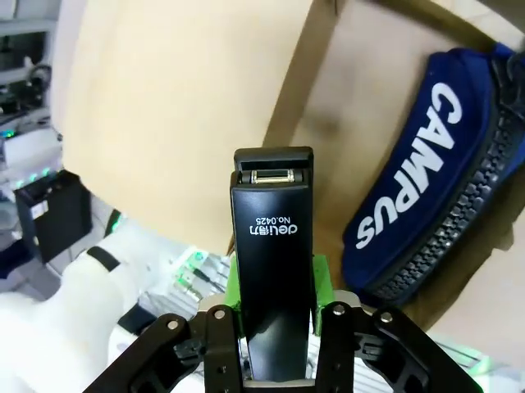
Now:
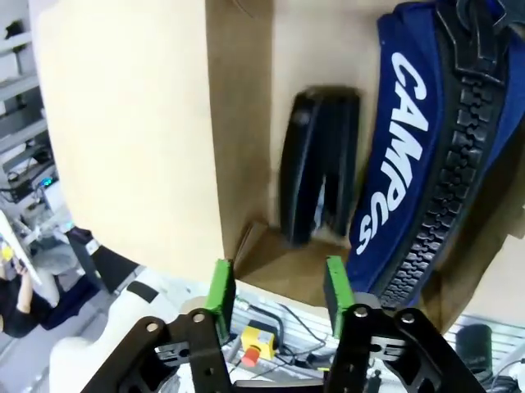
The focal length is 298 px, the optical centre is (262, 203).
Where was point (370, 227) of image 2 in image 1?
[372, 226]
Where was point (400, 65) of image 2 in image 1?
[440, 94]
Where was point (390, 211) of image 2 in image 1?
[399, 212]
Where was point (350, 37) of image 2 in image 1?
[397, 61]
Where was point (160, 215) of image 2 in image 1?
[180, 170]
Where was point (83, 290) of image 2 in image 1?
[15, 254]
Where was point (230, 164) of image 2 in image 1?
[272, 135]
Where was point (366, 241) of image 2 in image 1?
[368, 238]
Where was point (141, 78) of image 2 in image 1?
[221, 28]
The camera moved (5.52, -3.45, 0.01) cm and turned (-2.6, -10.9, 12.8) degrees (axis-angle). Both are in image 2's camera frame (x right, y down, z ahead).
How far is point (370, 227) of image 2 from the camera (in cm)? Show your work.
In image 1: (372, 226)
Lens distortion: too large to triangulate
Estimated depth ~ 22.2 cm
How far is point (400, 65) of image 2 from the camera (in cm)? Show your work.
In image 1: (440, 94)
Lens distortion: too large to triangulate
Estimated depth ~ 14.3 cm
